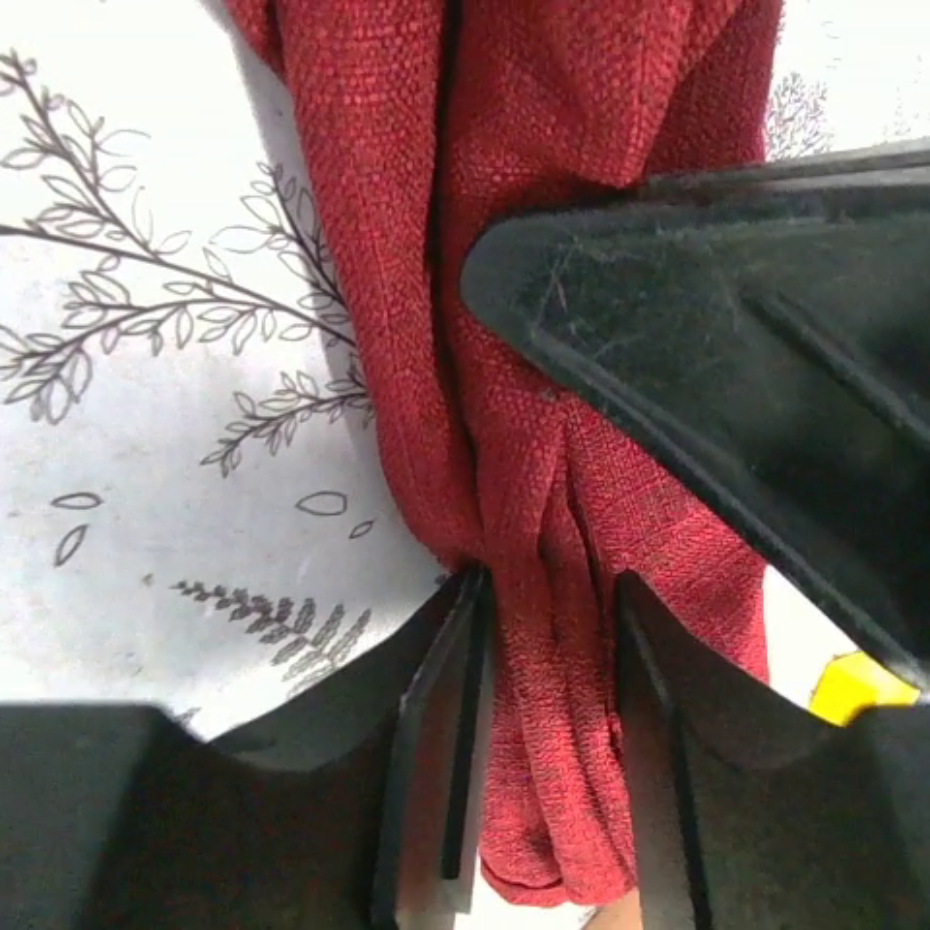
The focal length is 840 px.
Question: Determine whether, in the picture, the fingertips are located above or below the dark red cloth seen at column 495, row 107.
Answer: below

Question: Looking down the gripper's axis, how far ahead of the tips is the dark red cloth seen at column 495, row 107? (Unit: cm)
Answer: 0.8 centimeters

